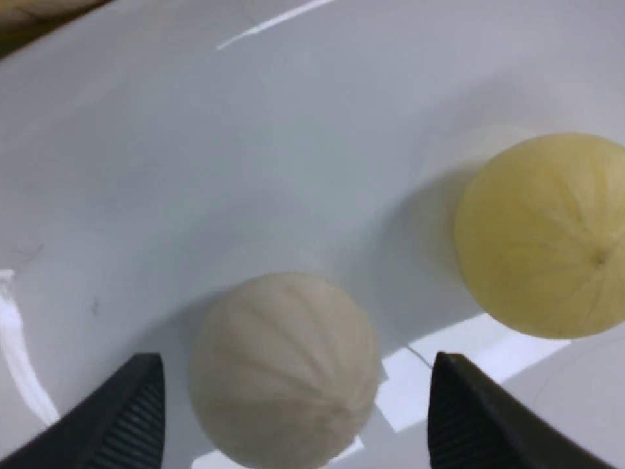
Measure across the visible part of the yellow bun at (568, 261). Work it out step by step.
Real span ≈ 5.4 cm
Opposite edges: (545, 135), (583, 337)
Span in pixels = √((583 - 545)² + (337 - 135)²) = 206 px
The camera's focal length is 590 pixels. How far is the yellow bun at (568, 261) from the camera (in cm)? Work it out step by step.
Depth = focal length × real span / span in pixels = 590 × 5.4 / 206 = 15.5 cm
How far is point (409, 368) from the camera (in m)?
0.187
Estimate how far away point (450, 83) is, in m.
0.168
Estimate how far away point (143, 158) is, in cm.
15.6
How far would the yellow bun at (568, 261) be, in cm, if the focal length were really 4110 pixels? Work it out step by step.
Depth = focal length × real span / span in pixels = 4110 × 5.4 / 206 = 107.7 cm
